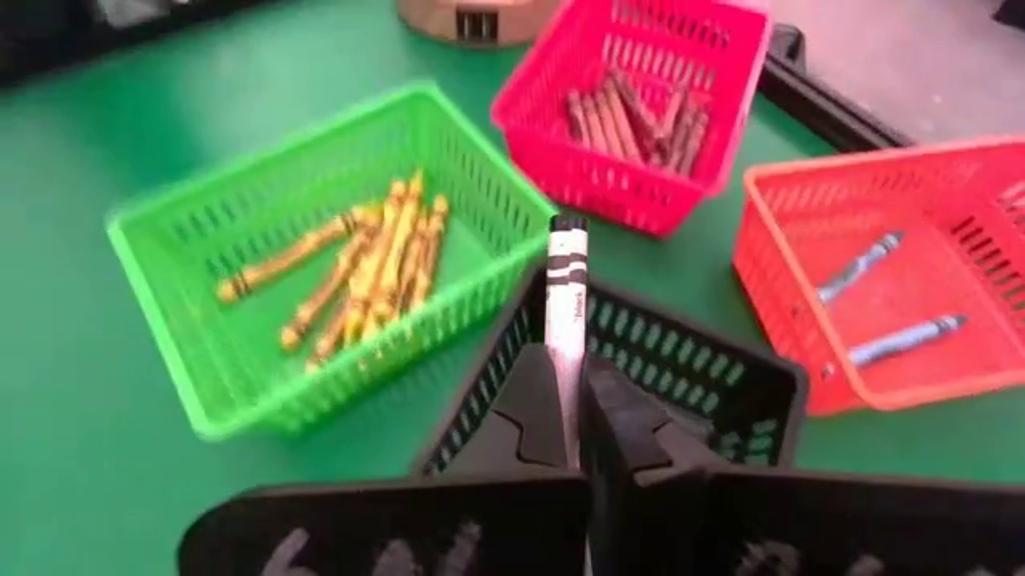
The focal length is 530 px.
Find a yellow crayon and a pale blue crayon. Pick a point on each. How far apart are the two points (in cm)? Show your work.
Yellow crayon: pixel (258, 274), depth ~ 25.0 cm
Pale blue crayon: pixel (844, 279), depth ~ 27.0 cm
Gap in the image plane ~ 29.4 cm
Depth gap = 27.0 - 25.0 = 2.0 cm
Total distance = sqrt(gap in the image plane**2 + depth gap**2) = sqrt(29.4**2 + 2.0**2) = 29.5 cm
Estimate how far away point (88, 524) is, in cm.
20.4
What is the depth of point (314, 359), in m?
0.231
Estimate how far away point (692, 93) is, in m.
0.337
